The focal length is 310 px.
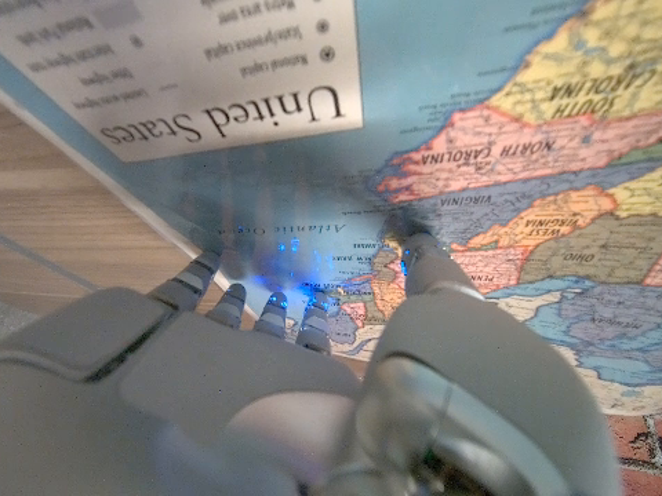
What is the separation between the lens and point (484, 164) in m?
0.102

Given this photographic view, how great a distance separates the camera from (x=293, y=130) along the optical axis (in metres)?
0.095

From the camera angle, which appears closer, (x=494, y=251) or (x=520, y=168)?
(x=520, y=168)

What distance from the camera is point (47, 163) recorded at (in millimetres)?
126

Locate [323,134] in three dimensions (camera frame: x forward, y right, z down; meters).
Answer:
(0.096, -0.003, -0.032)

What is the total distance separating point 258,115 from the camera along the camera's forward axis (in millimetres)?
92

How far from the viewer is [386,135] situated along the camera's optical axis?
9.5 centimetres

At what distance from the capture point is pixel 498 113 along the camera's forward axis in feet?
0.291

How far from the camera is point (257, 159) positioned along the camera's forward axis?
10.6cm

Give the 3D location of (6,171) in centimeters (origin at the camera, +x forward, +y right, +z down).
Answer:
(13.2, -15.9, -3.5)

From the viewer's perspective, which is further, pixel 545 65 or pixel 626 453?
pixel 626 453

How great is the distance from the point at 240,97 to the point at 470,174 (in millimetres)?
75

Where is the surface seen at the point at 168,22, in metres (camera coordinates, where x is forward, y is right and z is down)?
(0.072, -0.040, -0.051)

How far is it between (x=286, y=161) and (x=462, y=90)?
0.054m

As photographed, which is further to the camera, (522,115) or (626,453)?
(626,453)

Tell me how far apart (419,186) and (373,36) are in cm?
5.0

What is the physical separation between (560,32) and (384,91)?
0.037m

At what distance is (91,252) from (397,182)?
0.704 feet

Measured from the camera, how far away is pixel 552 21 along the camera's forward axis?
72mm

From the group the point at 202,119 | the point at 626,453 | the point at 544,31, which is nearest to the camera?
the point at 544,31

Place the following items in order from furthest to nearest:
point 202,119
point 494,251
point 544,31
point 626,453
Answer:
point 626,453
point 494,251
point 202,119
point 544,31

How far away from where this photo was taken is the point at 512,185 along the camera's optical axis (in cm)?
10.8

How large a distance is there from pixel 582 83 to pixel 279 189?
0.288 ft
